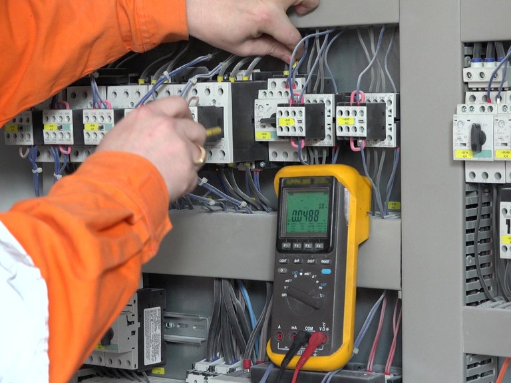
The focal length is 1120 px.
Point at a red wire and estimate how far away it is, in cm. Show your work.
Pixel: (376, 338)
Opposite edges: (368, 372), (386, 299)
Size in the image = √((386 - 368)² + (372 - 299)²) = 75 px
True size ≈ 8.1 cm
Depth = focal length · true size / size in the image = 1120 · 8.1 / 75 = 121.0 cm
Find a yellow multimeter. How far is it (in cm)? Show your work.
Pixel: (318, 258)
Opposite edges: (310, 370), (324, 165)
Size in the image = √((324 - 310)² + (370 - 165)²) = 205 px
True size ≈ 21.4 cm
Depth = focal length · true size / size in the image = 1120 · 21.4 / 205 = 116.9 cm
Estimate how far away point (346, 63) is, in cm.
128.2
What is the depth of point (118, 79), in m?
1.318
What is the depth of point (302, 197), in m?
1.187
